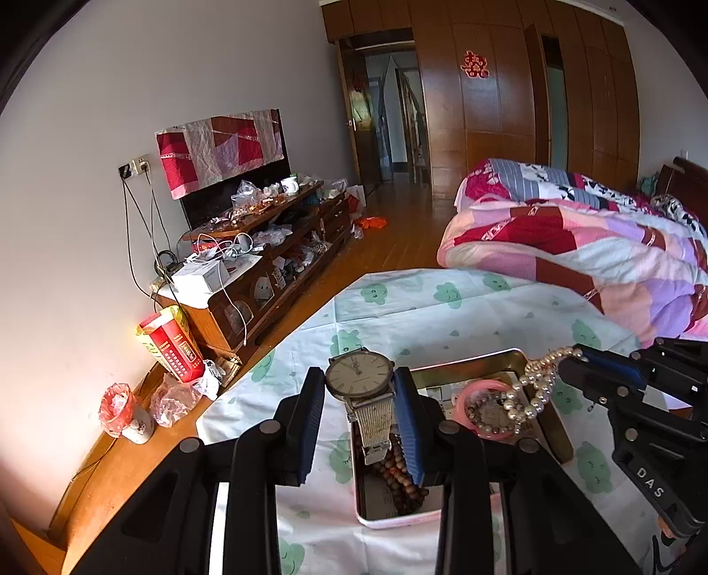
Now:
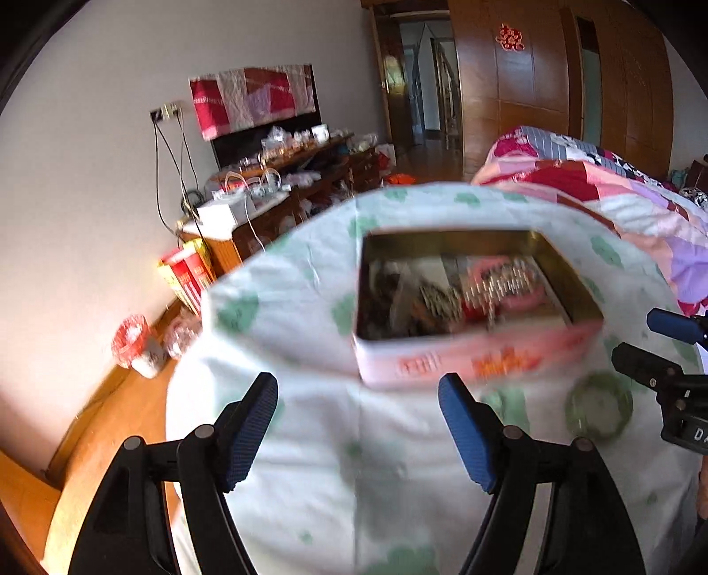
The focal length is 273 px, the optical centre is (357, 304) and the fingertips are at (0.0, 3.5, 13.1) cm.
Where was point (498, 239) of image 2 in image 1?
[481, 361]
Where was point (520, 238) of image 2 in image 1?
[503, 357]
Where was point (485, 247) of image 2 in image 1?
[468, 369]
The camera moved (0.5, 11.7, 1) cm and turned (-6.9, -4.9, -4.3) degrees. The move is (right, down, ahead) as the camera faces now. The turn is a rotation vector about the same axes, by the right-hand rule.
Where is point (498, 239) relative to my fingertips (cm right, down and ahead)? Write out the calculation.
Same point in image 1: (481, 361)
Lens distortion: too large to triangulate
Depth by eye ≈ 26.5 cm
Right of the camera ≈ 15.5 cm
Down from the camera ≈ -7.2 cm
Offset = (right, down, depth) - fingertips = (15.5, -7.2, 26.5) - (0.0, 3.5, 13.1) = (15.5, -10.7, 13.4) cm
Between the fingers? no
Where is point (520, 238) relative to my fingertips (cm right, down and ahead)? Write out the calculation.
Same point in image 1: (503, 357)
Lens distortion: too large to triangulate
Depth by eye ≈ 25.9 cm
Right of the camera ≈ 18.2 cm
Down from the camera ≈ -7.4 cm
Offset = (right, down, depth) - fingertips = (18.2, -7.4, 25.9) - (0.0, 3.5, 13.1) = (18.2, -10.9, 12.8) cm
Between the fingers? no
